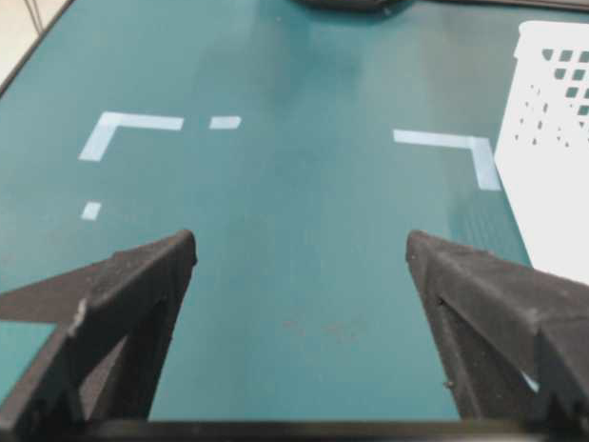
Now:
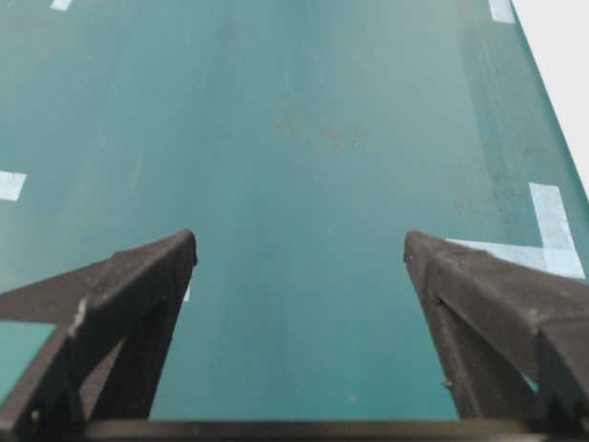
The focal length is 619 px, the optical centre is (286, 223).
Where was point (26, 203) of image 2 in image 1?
hidden
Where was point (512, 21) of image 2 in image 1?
[497, 188]
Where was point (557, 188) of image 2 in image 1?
hidden
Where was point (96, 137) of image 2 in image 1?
hidden
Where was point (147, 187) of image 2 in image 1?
[170, 402]
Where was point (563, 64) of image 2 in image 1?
[547, 232]
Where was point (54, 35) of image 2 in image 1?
[85, 248]
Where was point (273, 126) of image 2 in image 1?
[281, 325]
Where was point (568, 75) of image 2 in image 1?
[552, 244]
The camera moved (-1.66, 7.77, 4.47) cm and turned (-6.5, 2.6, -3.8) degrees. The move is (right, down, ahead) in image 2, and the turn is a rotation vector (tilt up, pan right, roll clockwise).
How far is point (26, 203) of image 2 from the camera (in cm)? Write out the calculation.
Match in image 1: hidden, so can't triangulate
Depth by eye ≈ 30.7 cm
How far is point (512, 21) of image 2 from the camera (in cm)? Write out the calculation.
Match in image 1: (497, 188)
Lens distortion: small
With the camera's turn undone = (497, 188) rotated by (6.5, -2.6, 3.8) degrees = (473, 131)
Shift in y = 131 − 21 = 110 px
Pixels from centre = 131 − 223 = -92 px
Depth = (focal length × move down − pixels from centre × move ahead) / shift = (619 × 7.77 − (-92) × 4.47) / 110 = (4809.63 − (-411.24)) / 110 = 5220.87 / 110 = 47.5 cm
